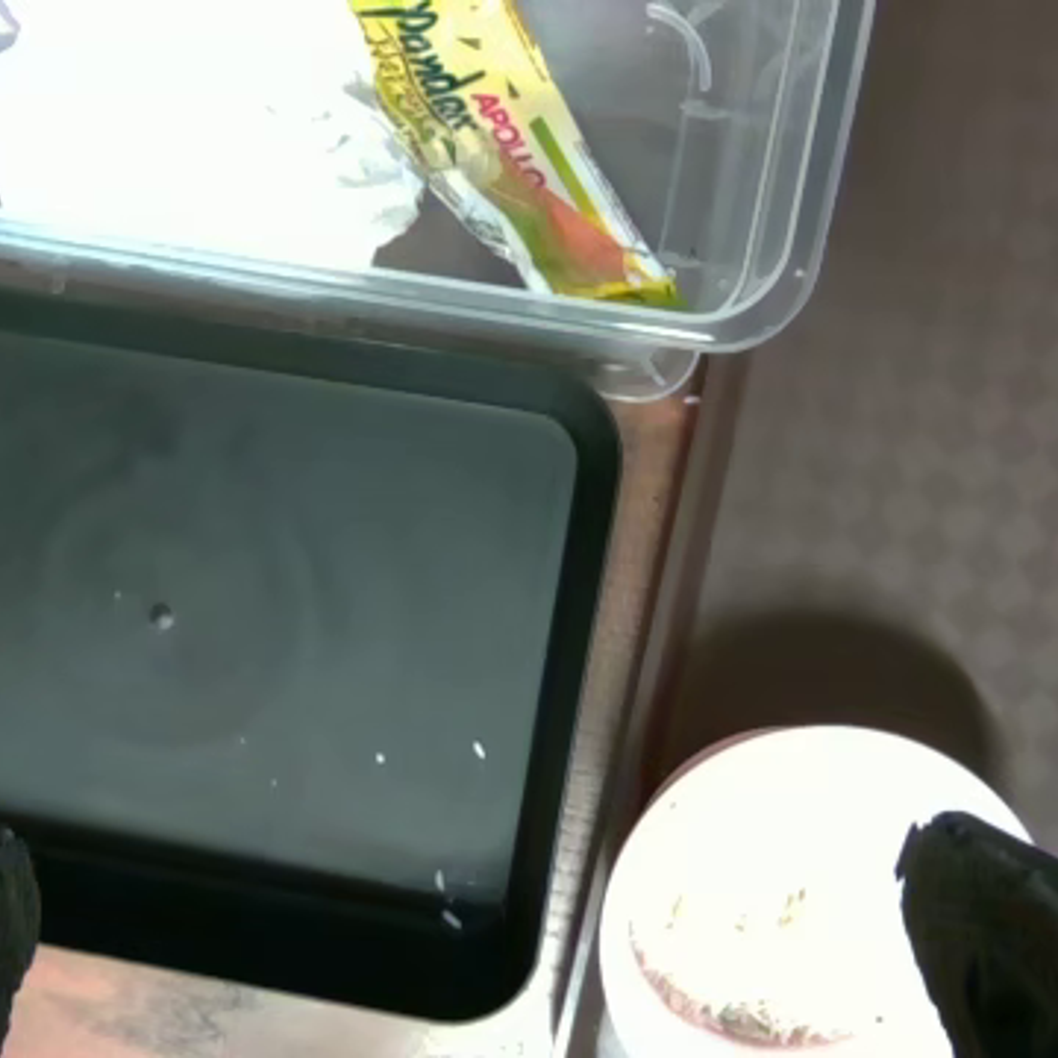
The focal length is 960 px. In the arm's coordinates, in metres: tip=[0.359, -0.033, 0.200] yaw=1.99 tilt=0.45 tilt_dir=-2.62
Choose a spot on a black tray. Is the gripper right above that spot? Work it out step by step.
Black tray: at (136, 574)
Where the gripper would land: (487, 631)
Gap right in the image ≈ -0.114 m
Gap up in the image ≈ 0.017 m
Image right, in the arm's axes = (cos(yaw), sin(yaw)) = (cos(1.99), sin(1.99)) = (-0.407, 0.913)
Image up, in the arm's axes = (-sin(yaw), cos(yaw)) = (-0.913, -0.407)
Move = gap right * image right + gap up * image up = -0.114 * (-0.407, 0.913) + 0.017 * (-0.913, -0.407) = (0.031, -0.111) m
Target = tip + move = (0.359, -0.033) + (0.031, -0.111) = (0.390, -0.144) m
Length of the move = sqrt(0.031^2 + (-0.111)^2) = 0.115 m
Lined up (within 0.02 m)? 0.115 >= 0.02, so no
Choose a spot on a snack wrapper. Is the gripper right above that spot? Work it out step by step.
Snack wrapper: at (474, 107)
Where the gripper would land: (487, 631)
Gap right in the image ≈ -0.005 m
Gap up in the image ≈ 0.154 m
Image right, in the arm's axes = (cos(yaw), sin(yaw)) = (cos(1.99), sin(1.99)) = (-0.407, 0.913)
Image up, in the arm's axes = (-sin(yaw), cos(yaw)) = (-0.913, -0.407)
Move = gap right * image right + gap up * image up = -0.005 * (-0.407, 0.913) + 0.154 * (-0.913, -0.407) = (-0.139, -0.067) m
Target = tip + move = (0.359, -0.033) + (-0.139, -0.067) = (0.220, -0.100) m
Length of the move = sqrt((-0.139)^2 + (-0.067)^2) = 0.154 m
Lined up (within 0.02 m)? 0.154 >= 0.02, so no
